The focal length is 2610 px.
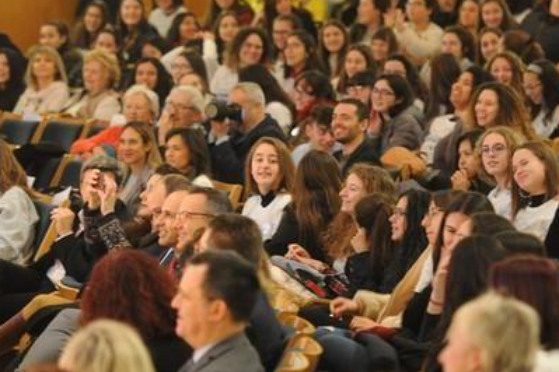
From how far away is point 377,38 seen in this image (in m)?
15.9

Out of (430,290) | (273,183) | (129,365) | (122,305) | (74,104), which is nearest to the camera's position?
(129,365)

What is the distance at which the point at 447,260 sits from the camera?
8215mm

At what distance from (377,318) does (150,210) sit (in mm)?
1535

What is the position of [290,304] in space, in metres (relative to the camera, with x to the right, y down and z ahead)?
(0.04, 0.42, 9.22)

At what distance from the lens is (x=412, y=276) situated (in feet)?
30.2

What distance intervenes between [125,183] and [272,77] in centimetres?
303

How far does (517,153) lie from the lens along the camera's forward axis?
34.4 ft

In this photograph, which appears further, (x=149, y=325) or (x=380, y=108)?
(x=380, y=108)

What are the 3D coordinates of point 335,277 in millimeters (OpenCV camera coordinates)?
(212, 347, 9867)

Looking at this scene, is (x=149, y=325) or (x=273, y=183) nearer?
(x=149, y=325)

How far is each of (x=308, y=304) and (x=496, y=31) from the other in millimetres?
6582

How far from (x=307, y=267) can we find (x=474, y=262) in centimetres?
249

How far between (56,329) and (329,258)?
6.96 ft

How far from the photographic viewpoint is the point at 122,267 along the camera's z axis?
7.30 meters

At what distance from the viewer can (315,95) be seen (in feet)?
46.8

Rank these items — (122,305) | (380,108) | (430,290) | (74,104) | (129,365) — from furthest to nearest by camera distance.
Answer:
(74,104) > (380,108) > (430,290) > (122,305) > (129,365)

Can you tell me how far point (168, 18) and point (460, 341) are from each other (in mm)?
13505

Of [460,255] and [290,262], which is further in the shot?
[290,262]

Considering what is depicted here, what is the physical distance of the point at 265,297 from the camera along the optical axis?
7.55 metres

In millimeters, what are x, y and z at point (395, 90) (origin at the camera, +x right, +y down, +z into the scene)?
(593, -490, 13307)

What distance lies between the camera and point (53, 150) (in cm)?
1362

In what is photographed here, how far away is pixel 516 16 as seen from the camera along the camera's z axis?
18473mm
